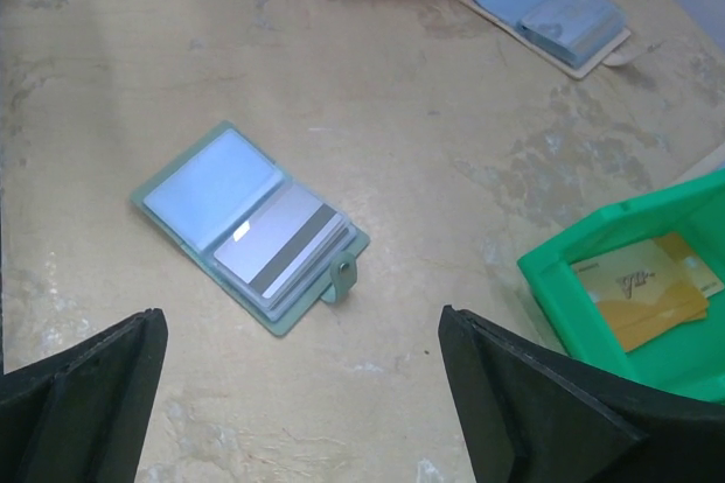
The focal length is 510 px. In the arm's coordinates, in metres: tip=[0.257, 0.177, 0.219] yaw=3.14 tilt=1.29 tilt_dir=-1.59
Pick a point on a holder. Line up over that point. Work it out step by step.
Holder: at (279, 246)
Going straight down, the gripper lands at: (288, 437)
Error right in the picture ≈ -0.008 m
Error up in the picture ≈ 0.126 m
Picture right, in the arm's axes = (cos(yaw), sin(yaw)) = (cos(3.14), sin(3.14)) = (-1.000, 0.002)
Picture up, in the arm's axes = (-sin(yaw), cos(yaw)) = (-0.002, -1.000)
Move = error right · picture right + error up · picture up = -0.008 · (-1.000, 0.002) + 0.126 · (-0.002, -1.000) = (0.008, -0.126) m
Goal = tip + move = (0.257, 0.177) + (0.008, -0.126) = (0.265, 0.051) m
Length of the move = √(0.008² + (-0.126)²) = 0.126 m
Lined up before the move (within 0.02 m)? 0.126 ≥ 0.02, so no
